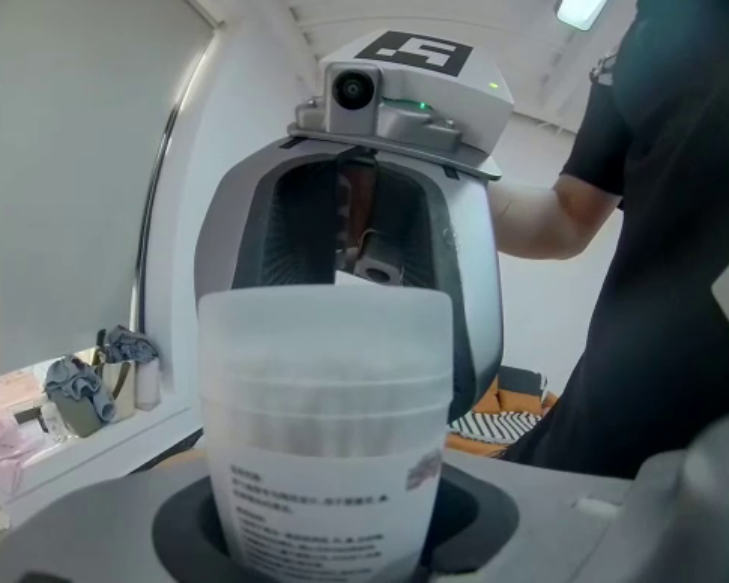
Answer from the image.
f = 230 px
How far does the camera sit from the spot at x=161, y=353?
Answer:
It's roughly 839 millimeters from the lens.
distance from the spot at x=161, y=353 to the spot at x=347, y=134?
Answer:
I'd say 1290 millimeters.
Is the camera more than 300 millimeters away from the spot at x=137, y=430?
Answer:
yes
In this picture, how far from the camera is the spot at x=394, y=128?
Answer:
It's 93 millimeters away.
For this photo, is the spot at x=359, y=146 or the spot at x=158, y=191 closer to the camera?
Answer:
The spot at x=359, y=146 is closest.
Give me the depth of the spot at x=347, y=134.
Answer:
96 millimeters, roughly.
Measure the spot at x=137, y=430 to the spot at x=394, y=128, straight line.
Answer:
approx 1309 millimeters
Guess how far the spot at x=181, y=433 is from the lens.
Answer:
848 millimeters, roughly.
